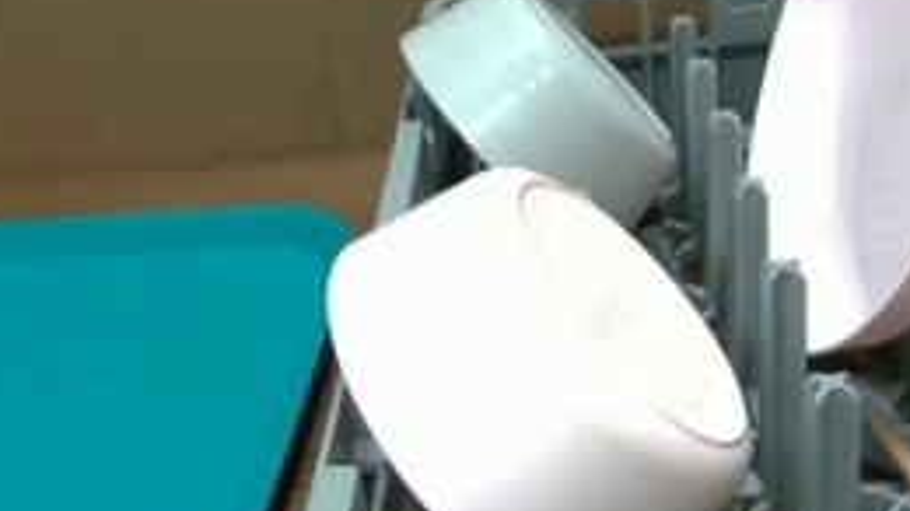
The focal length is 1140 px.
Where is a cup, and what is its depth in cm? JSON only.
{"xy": [533, 99], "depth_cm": 39.1}
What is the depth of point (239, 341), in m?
0.48
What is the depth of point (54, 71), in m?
0.67
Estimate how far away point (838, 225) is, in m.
0.38
